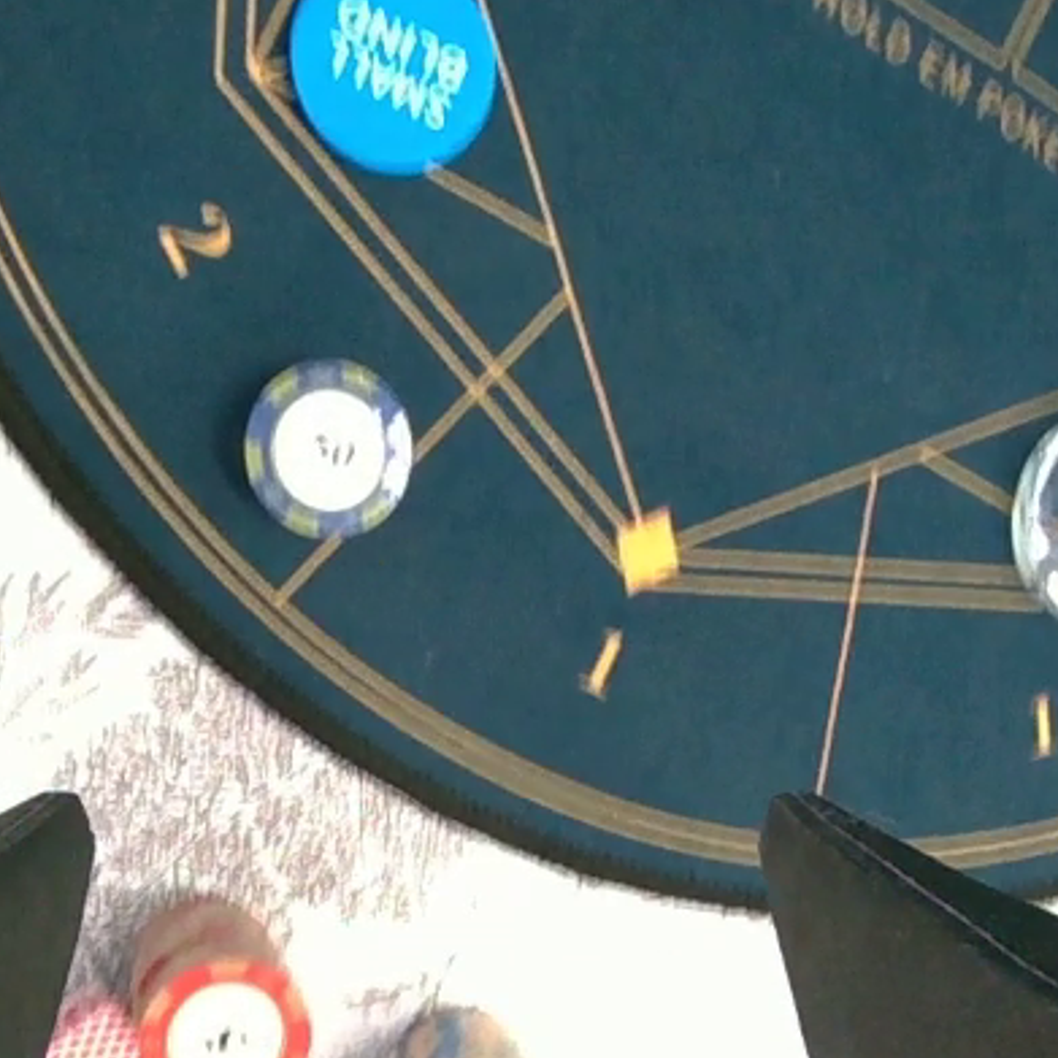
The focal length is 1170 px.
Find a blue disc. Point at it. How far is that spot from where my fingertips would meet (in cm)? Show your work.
Where the fingertips would meet: at (432, 806), depth ≈ 14.9 cm
Blue disc: at (391, 52), depth ≈ 28.1 cm
Ahead = object depth - fingertip depth = 28.1 - 14.9 = 13.2 cm
Right of the fingertips ≈ -1.2 cm
Down from the fingertips ≈ -16.6 cm
Straight-line distance = √(ahead² + right² + down²) = √(13.2² + (-1.2)² + (-16.6)²) = 21.2 cm
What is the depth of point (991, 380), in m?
0.330
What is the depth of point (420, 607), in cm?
30.8
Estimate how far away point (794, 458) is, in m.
0.322
